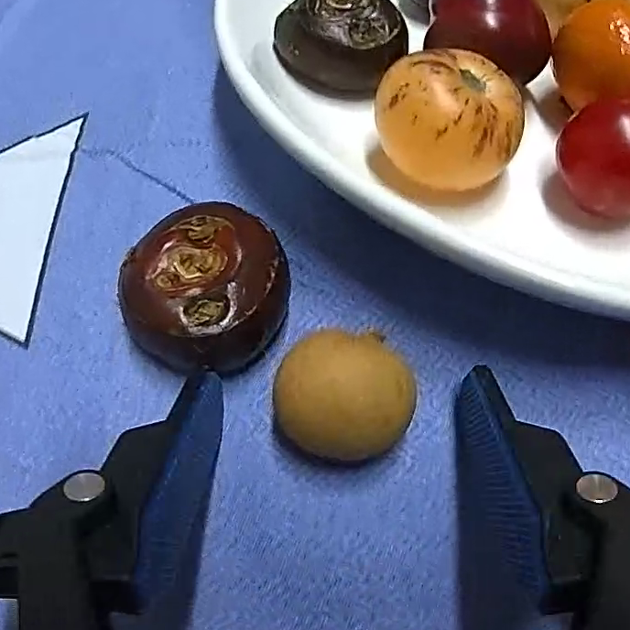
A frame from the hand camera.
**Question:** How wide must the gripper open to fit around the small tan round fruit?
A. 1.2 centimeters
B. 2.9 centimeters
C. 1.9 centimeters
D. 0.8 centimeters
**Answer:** B

